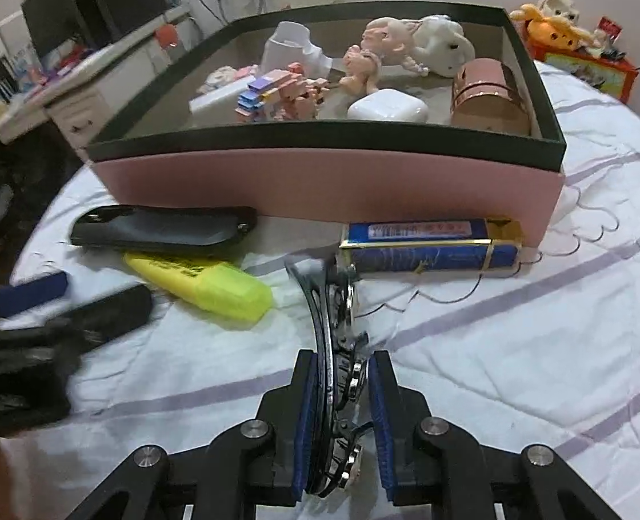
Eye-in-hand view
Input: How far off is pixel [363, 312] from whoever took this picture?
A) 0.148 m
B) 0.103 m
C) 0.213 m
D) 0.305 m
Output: A) 0.148 m
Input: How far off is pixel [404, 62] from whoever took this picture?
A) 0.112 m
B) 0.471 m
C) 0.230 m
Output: C) 0.230 m
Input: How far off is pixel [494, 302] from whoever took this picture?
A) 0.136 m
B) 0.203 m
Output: A) 0.136 m
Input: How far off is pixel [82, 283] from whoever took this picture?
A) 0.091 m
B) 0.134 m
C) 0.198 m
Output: C) 0.198 m
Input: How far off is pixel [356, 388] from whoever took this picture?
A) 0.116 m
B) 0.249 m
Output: A) 0.116 m
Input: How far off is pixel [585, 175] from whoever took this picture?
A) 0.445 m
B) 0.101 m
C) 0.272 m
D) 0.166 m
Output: D) 0.166 m
